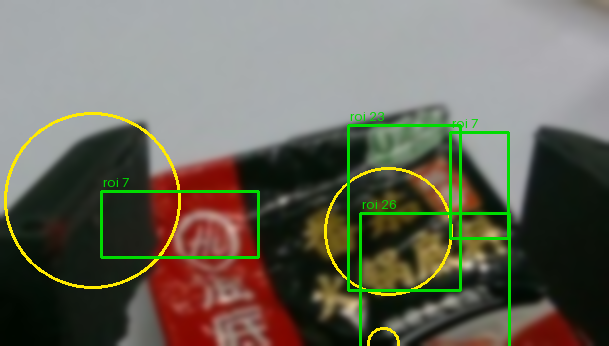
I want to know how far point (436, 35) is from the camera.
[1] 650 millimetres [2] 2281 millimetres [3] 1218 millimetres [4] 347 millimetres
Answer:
[4] 347 millimetres
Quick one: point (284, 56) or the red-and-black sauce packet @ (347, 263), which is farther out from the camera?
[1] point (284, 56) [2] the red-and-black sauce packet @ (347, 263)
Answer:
[1] point (284, 56)
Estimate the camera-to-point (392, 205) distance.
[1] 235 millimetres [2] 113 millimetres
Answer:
[1] 235 millimetres
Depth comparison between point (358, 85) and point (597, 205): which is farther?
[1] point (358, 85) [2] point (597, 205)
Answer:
[1] point (358, 85)
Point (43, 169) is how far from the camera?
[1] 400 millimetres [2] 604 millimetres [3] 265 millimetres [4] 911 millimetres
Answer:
[3] 265 millimetres
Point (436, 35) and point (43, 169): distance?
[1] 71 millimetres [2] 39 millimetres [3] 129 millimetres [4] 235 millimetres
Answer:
[4] 235 millimetres
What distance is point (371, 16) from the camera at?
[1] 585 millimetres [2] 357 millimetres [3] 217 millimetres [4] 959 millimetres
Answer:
[2] 357 millimetres
